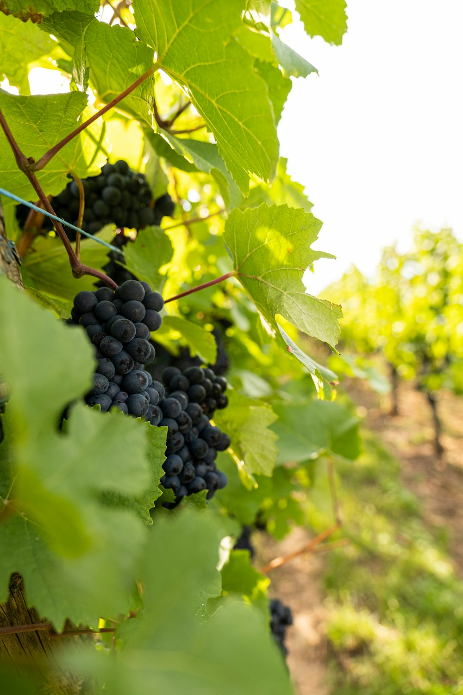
Estimate the distance from the camera to the large grape leaf at (x=280, y=267). Give it in centimetres.
Approximately 33.6 centimeters.
